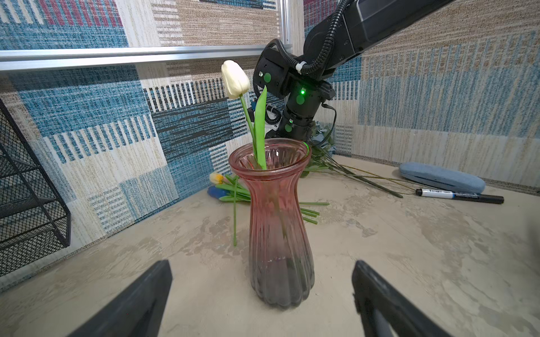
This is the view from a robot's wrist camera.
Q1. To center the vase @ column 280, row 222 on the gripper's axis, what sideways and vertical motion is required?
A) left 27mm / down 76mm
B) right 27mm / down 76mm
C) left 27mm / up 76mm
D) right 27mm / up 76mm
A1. B

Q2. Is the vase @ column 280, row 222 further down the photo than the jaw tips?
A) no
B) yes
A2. A

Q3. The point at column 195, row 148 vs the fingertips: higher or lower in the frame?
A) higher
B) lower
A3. A

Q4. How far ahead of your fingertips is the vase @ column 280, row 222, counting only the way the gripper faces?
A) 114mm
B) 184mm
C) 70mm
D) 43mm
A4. A

